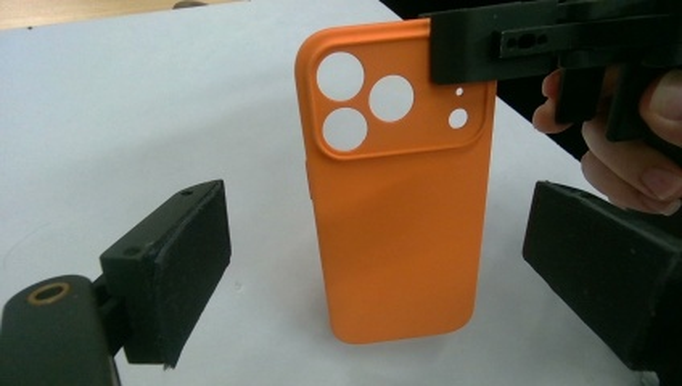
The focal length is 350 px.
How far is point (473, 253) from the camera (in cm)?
16.5
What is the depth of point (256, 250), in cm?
22.0
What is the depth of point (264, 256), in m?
0.219
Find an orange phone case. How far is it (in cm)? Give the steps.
Pixel: (399, 187)
Edge pixels: (311, 190), (488, 168)
Span in pixels = √((488 - 311)² + (190 - 168)²) = 178 px
Actual span ≈ 7.4 cm
Depth = focal length · actual span / span in pixels = 350 · 7.4 / 178 = 14.6 cm
